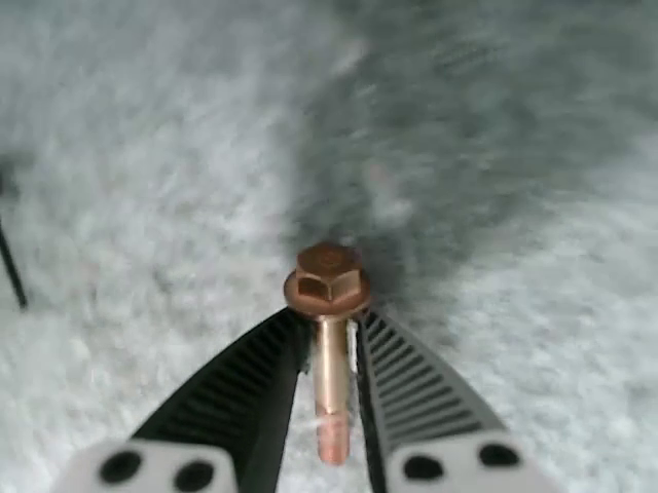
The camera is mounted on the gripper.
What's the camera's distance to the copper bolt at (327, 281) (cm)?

10.9 cm

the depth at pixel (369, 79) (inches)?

3.9 in

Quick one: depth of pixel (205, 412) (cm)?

8.8 cm

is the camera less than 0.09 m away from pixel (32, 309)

No

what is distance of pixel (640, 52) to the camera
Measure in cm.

9.2 cm

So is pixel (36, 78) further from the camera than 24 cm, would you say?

No

